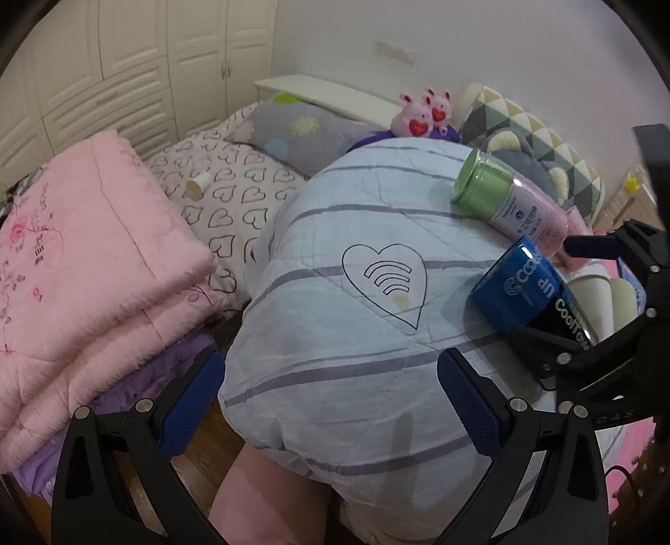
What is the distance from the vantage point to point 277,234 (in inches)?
9.22

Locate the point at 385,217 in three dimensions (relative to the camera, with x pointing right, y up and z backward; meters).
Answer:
(0.048, 0.049, -0.211)

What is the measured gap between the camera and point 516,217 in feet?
0.657

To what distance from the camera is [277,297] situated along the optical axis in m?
0.171

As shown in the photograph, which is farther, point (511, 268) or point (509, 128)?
point (509, 128)

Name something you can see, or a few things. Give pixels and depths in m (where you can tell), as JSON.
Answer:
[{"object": "pale blue quilted cover", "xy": [335, 260], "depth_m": 0.178}, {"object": "fluffy folded pink blanket", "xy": [92, 260]}, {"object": "cup", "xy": [527, 289], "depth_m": 0.128}, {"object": "clear bottle", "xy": [507, 201]}]

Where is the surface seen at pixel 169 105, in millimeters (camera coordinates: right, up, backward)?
(-967, 1025, -1086)

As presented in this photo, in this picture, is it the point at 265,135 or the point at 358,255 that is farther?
the point at 265,135

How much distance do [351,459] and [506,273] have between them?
144 millimetres

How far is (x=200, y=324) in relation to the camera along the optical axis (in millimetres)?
482

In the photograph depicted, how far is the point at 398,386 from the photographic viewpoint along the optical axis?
0.135 meters

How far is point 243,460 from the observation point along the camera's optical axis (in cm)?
25.3

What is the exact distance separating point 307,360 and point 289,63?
192.0 centimetres

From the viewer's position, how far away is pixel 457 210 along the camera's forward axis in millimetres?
240

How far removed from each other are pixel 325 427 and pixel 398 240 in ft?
0.471

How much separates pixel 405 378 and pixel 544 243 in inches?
8.29

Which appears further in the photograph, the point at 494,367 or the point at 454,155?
the point at 454,155

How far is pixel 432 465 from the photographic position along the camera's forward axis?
109 millimetres
